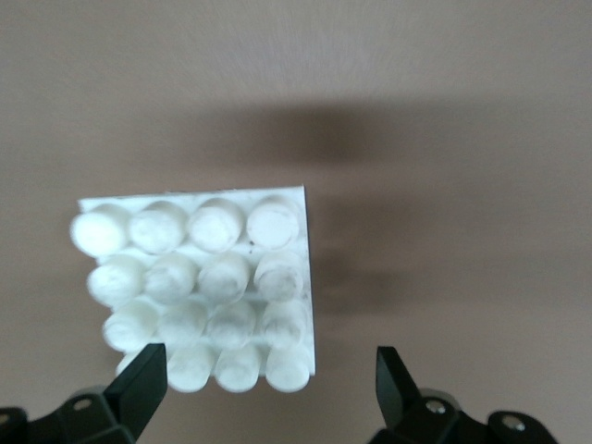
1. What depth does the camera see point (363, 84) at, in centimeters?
18.3 centimeters
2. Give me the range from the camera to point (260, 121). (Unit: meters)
0.193 meters
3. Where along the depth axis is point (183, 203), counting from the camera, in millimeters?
207 millimeters
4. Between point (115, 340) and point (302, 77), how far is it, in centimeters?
18.9 centimeters
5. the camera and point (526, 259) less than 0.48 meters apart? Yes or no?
Yes
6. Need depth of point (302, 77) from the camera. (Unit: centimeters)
18.4 centimeters
